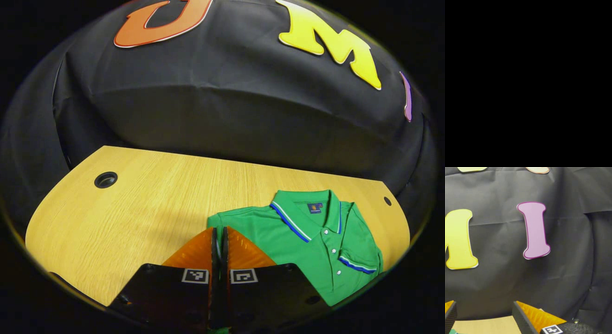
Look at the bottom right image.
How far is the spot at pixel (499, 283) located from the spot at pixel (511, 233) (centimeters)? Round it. 27
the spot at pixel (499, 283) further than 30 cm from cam Yep.
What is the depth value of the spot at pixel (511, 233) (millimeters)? 548
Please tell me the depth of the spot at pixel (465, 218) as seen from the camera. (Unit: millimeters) 477
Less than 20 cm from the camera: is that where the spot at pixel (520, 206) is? Nope.
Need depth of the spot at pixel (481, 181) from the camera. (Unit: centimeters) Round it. 53
